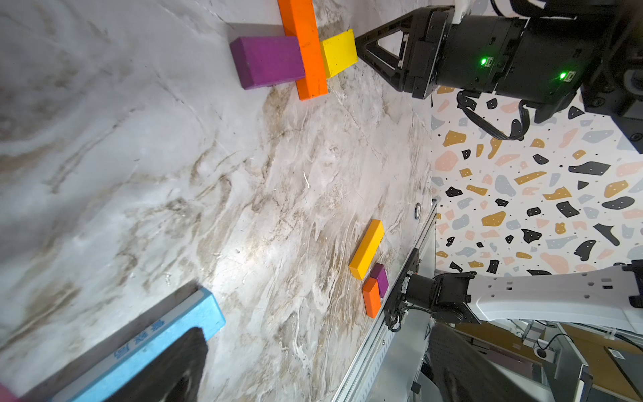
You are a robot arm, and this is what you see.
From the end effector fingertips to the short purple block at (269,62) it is 0.17m.
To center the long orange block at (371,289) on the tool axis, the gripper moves 0.09m to the right and 0.19m down.
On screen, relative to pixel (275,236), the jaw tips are lower.
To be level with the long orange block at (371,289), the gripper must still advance 0.21m.
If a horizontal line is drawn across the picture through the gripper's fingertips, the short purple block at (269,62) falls above it.
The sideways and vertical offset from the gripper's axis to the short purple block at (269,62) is 0.04m to the left and 0.10m up.
